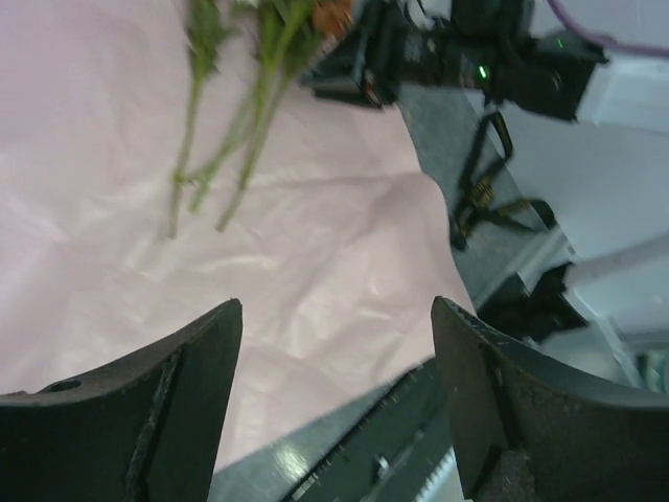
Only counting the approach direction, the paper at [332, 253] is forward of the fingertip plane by 24.2cm.
